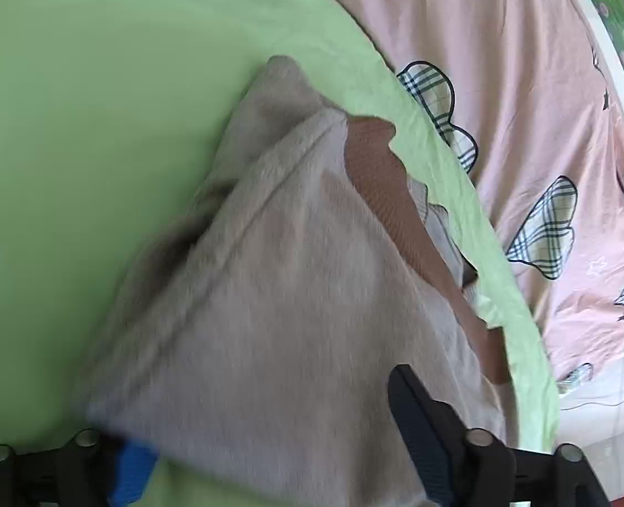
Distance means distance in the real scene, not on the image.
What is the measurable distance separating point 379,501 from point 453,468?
7.9 centimetres

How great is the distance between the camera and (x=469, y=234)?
49.3 cm

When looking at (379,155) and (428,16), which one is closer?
(379,155)

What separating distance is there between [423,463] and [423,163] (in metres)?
0.396

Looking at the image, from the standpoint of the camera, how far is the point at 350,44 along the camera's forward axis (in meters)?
0.365

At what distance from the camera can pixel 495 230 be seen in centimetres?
57.6

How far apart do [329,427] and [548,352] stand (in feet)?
2.888

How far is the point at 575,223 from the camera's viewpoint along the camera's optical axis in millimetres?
515

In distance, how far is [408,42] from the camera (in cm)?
42.1

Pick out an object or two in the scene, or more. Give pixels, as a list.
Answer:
- sweater [293, 305]

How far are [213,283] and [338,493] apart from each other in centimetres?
9.7

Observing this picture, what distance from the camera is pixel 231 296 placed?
104 millimetres

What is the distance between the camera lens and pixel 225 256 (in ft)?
0.340

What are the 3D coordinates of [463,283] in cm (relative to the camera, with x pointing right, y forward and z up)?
(19.0, 39.6, -3.5)

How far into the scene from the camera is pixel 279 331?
0.116 meters

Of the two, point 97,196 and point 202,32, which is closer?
point 97,196

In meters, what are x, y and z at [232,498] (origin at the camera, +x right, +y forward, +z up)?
(-0.026, 0.092, -0.083)

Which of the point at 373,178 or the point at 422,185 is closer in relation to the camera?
the point at 373,178
